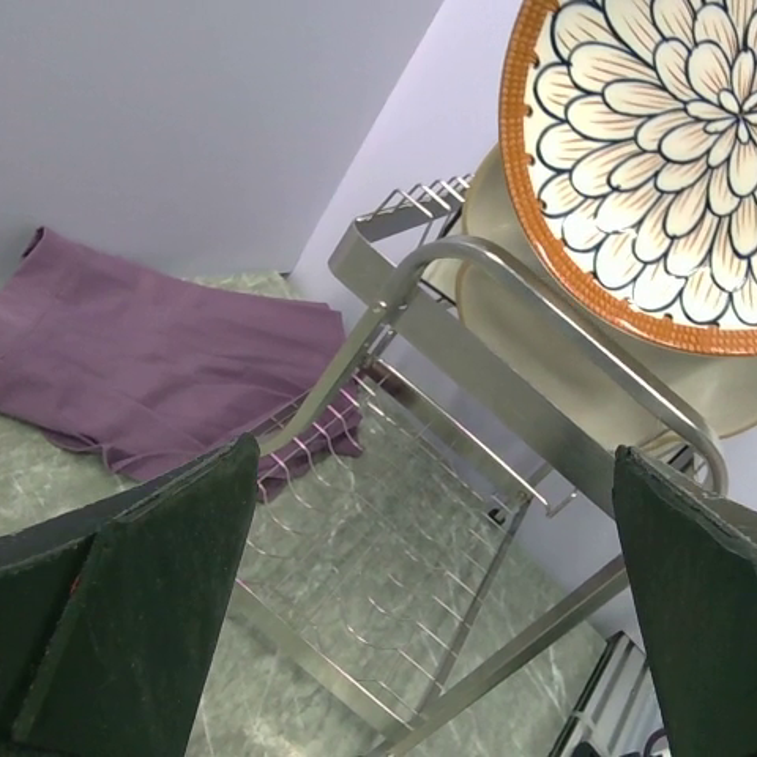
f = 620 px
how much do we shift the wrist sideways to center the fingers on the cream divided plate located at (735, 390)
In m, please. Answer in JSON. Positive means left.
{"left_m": -0.16}
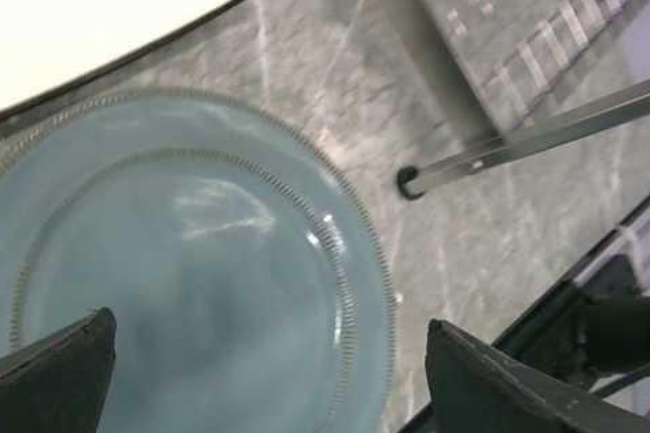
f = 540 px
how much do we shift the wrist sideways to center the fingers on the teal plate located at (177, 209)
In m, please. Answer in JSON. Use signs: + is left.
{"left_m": 0.05}
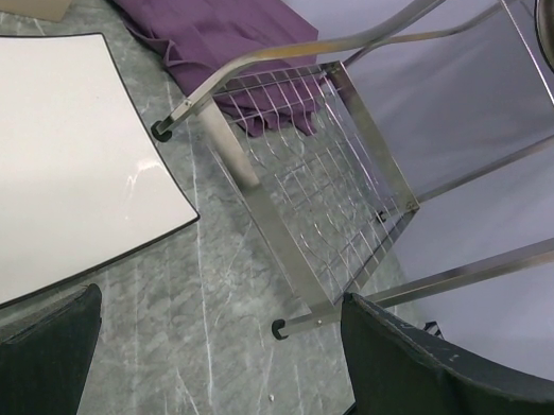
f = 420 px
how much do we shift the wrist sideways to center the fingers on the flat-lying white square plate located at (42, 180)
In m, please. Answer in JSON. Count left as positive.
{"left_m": 0.15}
